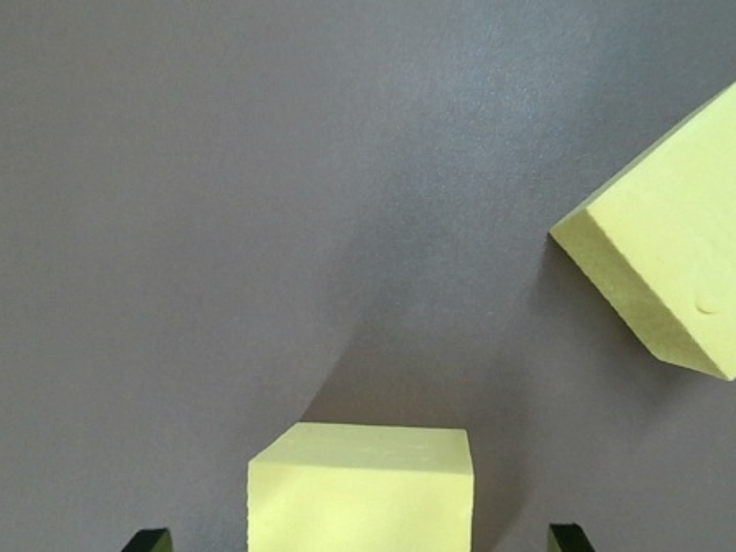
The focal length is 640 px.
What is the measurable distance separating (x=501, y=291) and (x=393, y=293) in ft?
0.128

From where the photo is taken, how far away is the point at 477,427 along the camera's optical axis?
225 mm

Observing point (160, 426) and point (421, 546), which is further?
point (160, 426)

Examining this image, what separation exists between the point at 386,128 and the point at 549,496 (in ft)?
0.475

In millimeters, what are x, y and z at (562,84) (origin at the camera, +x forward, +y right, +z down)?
(226, 69, -68)

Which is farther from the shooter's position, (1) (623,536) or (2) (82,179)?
(2) (82,179)

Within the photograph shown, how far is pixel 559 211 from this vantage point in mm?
224

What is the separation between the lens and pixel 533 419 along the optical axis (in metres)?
0.223

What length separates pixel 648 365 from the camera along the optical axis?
219 mm

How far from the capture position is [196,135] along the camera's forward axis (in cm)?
24.1

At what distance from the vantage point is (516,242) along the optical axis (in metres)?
0.226

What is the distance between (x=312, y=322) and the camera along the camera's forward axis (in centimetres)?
23.3

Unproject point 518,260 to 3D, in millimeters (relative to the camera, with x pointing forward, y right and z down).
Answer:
(225, 54, -5)

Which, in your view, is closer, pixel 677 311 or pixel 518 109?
pixel 677 311

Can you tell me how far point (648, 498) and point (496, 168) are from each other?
130 mm

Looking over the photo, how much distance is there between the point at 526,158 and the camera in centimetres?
22.6

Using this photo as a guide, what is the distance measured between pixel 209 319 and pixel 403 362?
0.241 feet
